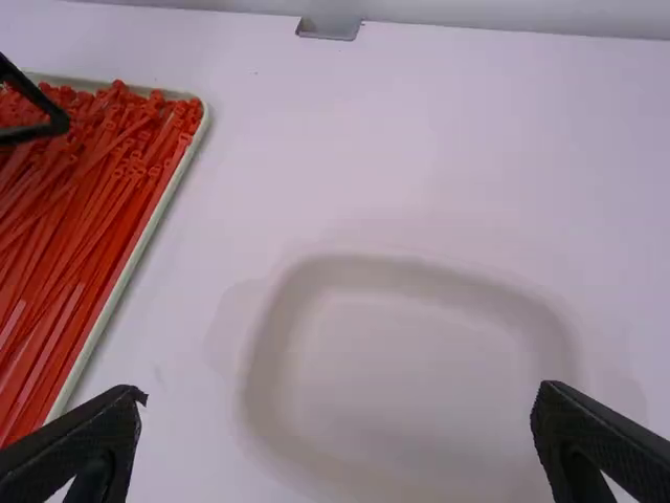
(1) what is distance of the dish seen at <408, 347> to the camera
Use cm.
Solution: 26.9
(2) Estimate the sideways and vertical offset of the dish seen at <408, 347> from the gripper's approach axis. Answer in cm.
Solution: 4.6 right / 9.8 down
